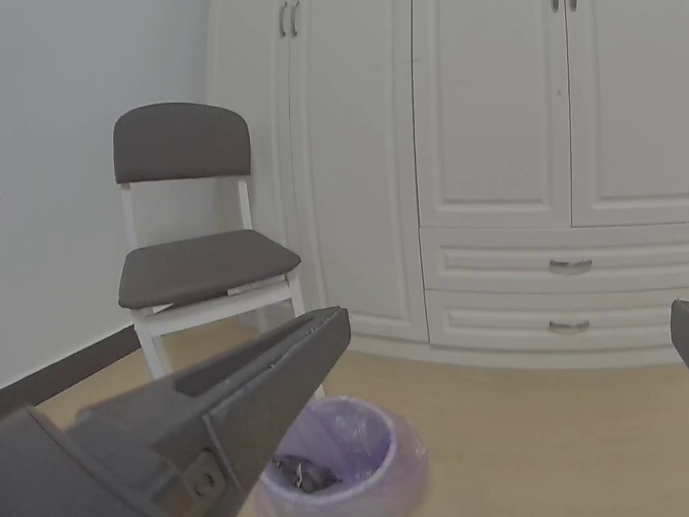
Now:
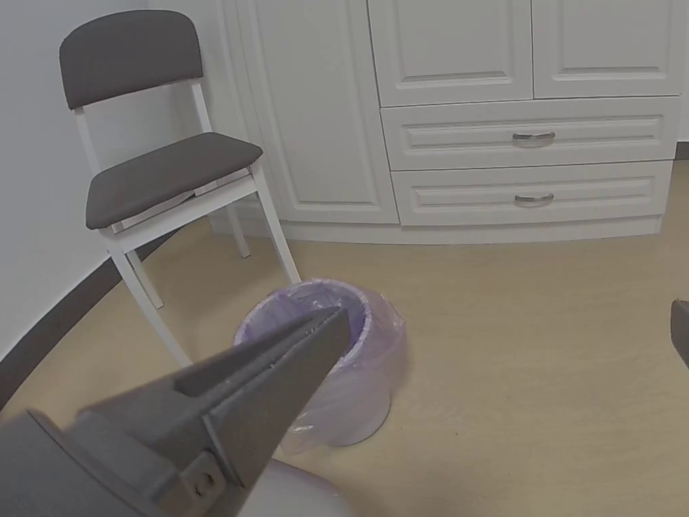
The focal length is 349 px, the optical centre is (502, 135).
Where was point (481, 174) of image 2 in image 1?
[515, 299]
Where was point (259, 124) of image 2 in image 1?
[299, 232]
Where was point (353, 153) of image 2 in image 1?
[389, 268]
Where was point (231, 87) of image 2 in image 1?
[276, 192]
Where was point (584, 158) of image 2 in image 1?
[621, 285]
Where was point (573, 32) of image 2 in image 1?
[610, 161]
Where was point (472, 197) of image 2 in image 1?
[505, 321]
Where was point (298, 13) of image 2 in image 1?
[348, 129]
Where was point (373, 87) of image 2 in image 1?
[414, 206]
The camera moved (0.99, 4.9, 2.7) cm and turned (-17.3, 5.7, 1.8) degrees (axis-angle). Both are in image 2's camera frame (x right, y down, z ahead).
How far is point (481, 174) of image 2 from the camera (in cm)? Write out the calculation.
Same point in image 1: (515, 299)
Lens distortion: too large to triangulate
Depth ~ 94.5 cm
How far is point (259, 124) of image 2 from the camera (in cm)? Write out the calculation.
Same point in image 1: (299, 232)
Lens distortion: too large to triangulate
Depth ~ 90.3 cm
